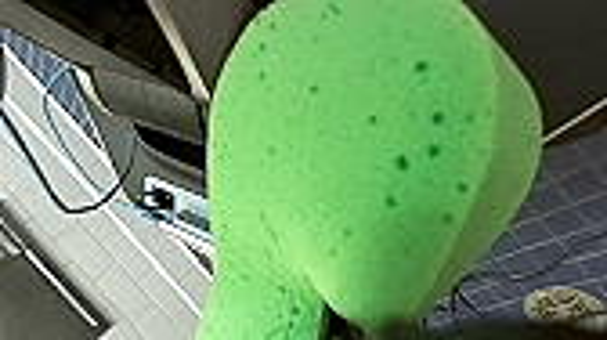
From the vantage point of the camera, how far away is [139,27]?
0.582 feet

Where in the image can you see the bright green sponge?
[363,153]

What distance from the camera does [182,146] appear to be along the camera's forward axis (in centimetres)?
37.6

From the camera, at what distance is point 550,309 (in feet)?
2.139

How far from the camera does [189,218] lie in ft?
1.329

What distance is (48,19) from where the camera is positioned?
150 mm

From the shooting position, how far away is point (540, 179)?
0.530 meters
